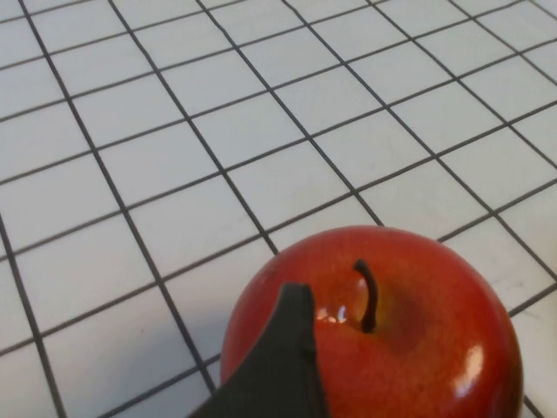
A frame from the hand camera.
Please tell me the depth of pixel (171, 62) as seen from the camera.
Approximately 31.8 centimetres.
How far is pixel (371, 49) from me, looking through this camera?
Approximately 33.5 centimetres.
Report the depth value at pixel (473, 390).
Approximately 12.2 centimetres.
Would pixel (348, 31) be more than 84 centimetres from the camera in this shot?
No.
